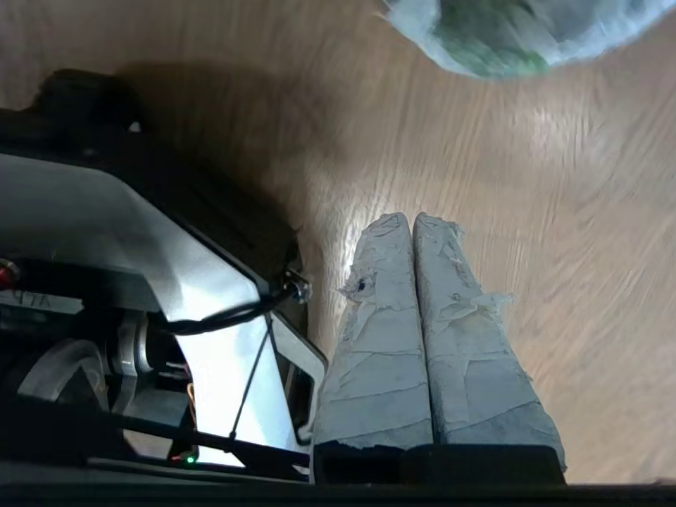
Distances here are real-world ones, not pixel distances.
### Say how far point [582, 78] is from point [302, 111].
34.2 cm

### For this image, is point [282, 58] less than 100 cm away from the camera? Write 1 for yes and 0 for no.
1

### Which one is farther, camera-wise: point [302, 111] or point [96, 246]?
point [302, 111]

### How far off is point [230, 267] from whoever took this picture?
43.6 cm

